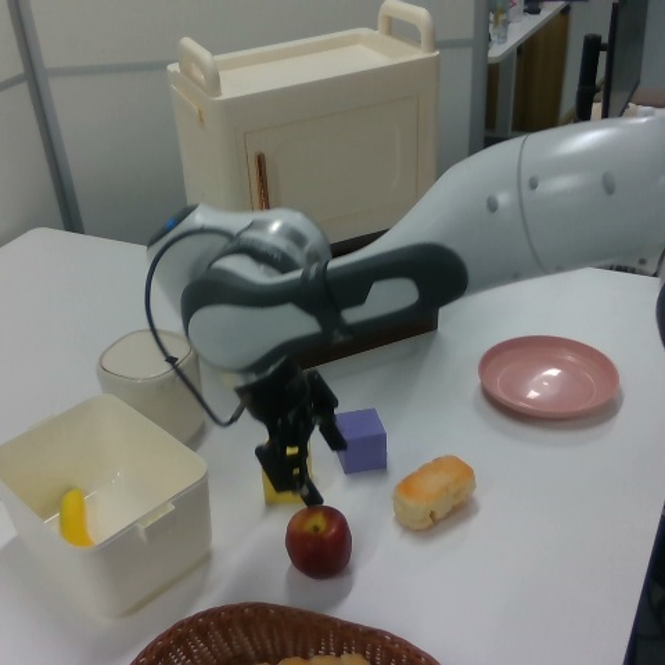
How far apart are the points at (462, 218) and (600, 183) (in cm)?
10.0
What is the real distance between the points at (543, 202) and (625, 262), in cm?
8.8
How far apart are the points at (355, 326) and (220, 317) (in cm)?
11.3
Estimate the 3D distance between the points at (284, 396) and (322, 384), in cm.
10.3
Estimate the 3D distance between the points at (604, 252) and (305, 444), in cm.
40.4
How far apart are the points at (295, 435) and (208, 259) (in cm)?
22.4
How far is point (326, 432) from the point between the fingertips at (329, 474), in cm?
5.1
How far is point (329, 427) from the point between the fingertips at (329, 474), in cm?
5.5
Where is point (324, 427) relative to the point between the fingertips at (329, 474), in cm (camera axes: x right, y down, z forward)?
-0.4, -5.2, 2.0
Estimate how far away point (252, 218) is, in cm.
79.9
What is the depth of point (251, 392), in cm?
89.0
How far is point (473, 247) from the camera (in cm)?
63.9
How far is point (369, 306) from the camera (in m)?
0.669
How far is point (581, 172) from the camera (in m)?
0.596
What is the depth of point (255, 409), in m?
0.897
